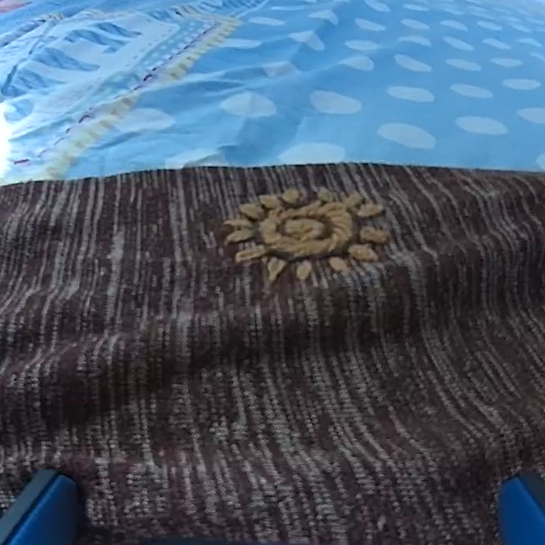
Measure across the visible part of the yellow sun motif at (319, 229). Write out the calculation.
Actual span ≈ 5.2 cm
Endpoints: (233, 247), (381, 217)
Span in the image = √((381 − 233)² + (247 − 217)²) = 151 px
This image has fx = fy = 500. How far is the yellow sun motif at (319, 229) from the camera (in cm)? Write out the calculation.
Distance from the camera = focal length × actual span / span in the image = 500 × 5.2 / 151 = 17.2 cm
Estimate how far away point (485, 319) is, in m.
0.149
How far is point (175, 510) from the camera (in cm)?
9.5
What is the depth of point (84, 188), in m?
0.180
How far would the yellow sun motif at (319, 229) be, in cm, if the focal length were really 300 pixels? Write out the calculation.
Distance from the camera = focal length × actual span / span in the image = 300 × 5.2 / 151 = 10.3 cm
